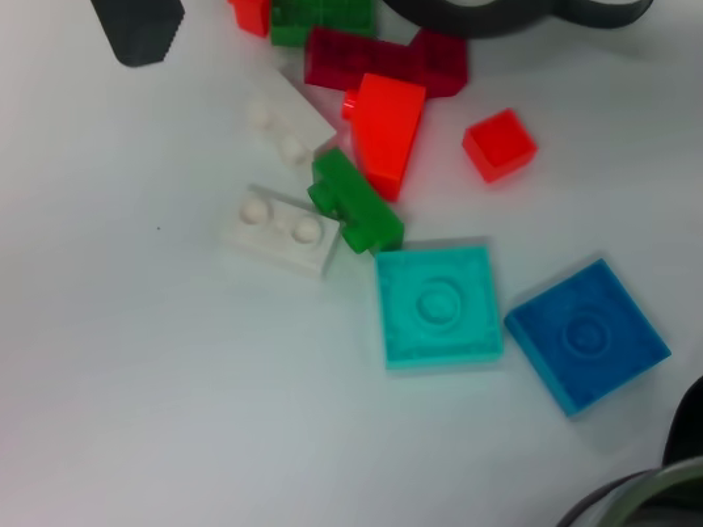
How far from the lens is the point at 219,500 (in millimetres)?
209

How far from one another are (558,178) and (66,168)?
0.147m

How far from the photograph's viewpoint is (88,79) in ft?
0.814

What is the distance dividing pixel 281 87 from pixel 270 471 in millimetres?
110

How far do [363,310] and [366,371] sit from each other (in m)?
0.018

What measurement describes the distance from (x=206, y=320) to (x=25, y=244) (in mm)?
57

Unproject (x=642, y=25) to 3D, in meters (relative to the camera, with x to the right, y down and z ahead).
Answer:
(0.094, -0.077, 0.258)

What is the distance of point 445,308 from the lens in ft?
0.707

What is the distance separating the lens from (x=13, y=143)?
0.789ft

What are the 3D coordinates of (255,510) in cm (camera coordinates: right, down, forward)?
(-2.5, 6.4, 20.8)

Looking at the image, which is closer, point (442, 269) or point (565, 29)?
point (442, 269)

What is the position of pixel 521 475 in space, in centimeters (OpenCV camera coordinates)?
(4.5, 5.6, 21.2)

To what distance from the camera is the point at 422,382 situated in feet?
0.721

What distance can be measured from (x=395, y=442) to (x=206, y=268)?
73 millimetres

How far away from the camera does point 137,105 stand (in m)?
0.246

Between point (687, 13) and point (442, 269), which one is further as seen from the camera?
point (687, 13)

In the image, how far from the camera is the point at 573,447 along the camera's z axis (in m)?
0.215

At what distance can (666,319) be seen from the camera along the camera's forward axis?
227 millimetres

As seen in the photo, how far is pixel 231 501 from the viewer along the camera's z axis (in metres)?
0.209

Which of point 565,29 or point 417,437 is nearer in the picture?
point 417,437

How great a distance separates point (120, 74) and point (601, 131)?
0.150m
